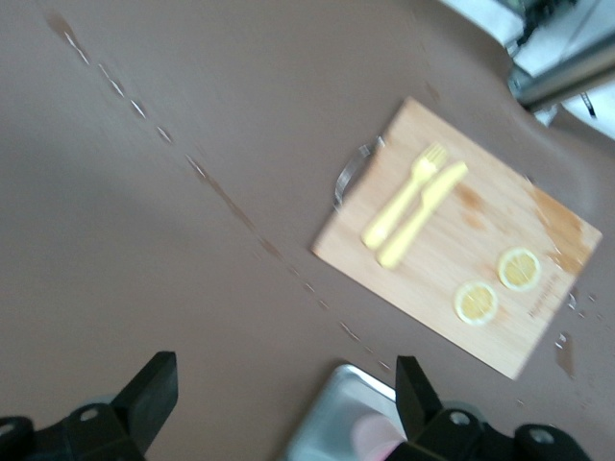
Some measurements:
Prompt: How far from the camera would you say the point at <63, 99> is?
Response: 456 mm

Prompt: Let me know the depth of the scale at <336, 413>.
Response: 469 mm

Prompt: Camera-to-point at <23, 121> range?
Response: 452 mm

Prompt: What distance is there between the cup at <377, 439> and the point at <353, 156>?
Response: 342 mm

